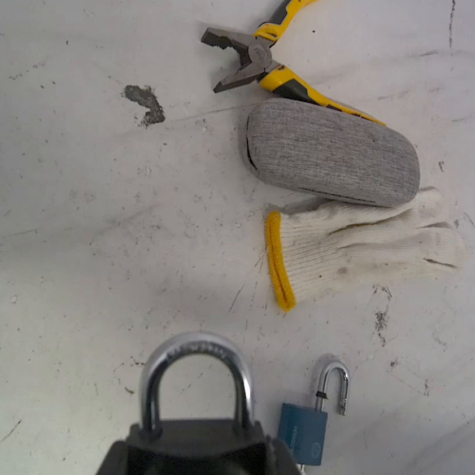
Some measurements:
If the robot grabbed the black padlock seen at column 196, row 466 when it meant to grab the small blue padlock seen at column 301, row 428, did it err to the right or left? left
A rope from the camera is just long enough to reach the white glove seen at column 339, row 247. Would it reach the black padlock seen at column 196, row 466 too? yes
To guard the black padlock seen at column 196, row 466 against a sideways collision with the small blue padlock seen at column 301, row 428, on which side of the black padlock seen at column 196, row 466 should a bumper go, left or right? right
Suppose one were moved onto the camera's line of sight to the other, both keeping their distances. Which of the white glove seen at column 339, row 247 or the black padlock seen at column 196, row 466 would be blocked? the white glove
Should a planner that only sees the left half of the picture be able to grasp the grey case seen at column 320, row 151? no
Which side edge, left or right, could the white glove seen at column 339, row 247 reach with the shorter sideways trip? right
